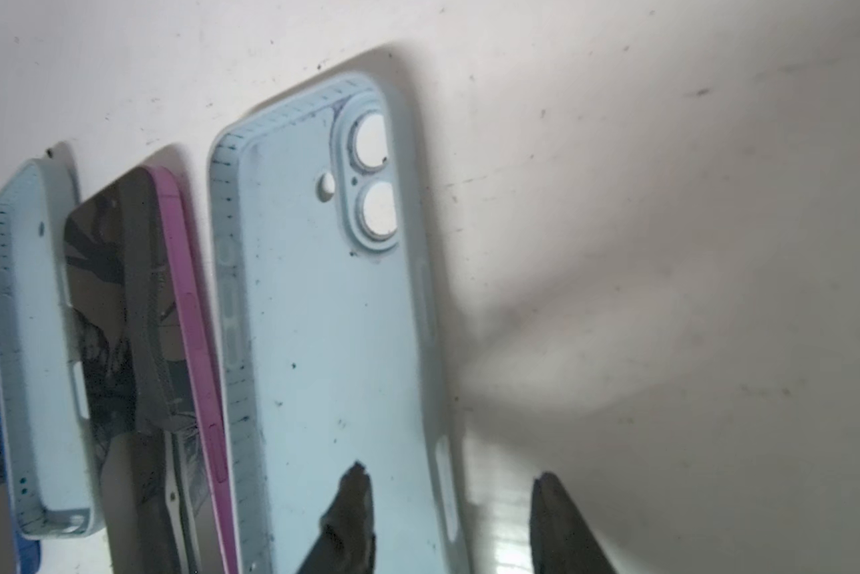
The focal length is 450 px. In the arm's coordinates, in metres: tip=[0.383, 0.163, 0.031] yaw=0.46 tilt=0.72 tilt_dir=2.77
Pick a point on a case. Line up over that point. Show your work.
Case: at (330, 349)
Going straight down, the gripper lands at: (482, 465)
Offset right in the image ~ -0.048 m
Offset up in the image ~ 0.023 m
Image right, in the arm's axes = (cos(yaw), sin(yaw)) = (cos(0.46), sin(0.46)) = (0.896, 0.444)
Image up, in the arm's axes = (-sin(yaw), cos(yaw)) = (-0.444, 0.896)
Move = offset right * image right + offset up * image up = -0.048 * (0.896, 0.444) + 0.023 * (-0.444, 0.896) = (-0.053, -0.001) m
Goal = tip + move = (0.383, 0.163) + (-0.053, -0.001) = (0.330, 0.162) m
Distance to move = sqrt((-0.053)**2 + (-0.001)**2) = 0.053 m
Already lined up (within 0.02 m)? 0.053 >= 0.02, so no
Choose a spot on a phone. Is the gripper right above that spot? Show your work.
Phone: at (0, 558)
Going straight down, the gripper lands at: (482, 465)
Offset right in the image ~ -0.253 m
Offset up in the image ~ -0.088 m
Image right, in the arm's axes = (cos(yaw), sin(yaw)) = (cos(0.46), sin(0.46)) = (0.896, 0.444)
Image up, in the arm's axes = (-sin(yaw), cos(yaw)) = (-0.444, 0.896)
Move = offset right * image right + offset up * image up = -0.253 * (0.896, 0.444) + (-0.088) * (-0.444, 0.896) = (-0.188, -0.191) m
Goal = tip + move = (0.383, 0.163) + (-0.188, -0.191) = (0.195, -0.028) m
Distance to move = sqrt((-0.188)**2 + (-0.191)**2) = 0.268 m
Lined up (within 0.02 m)? 0.268 >= 0.02, so no
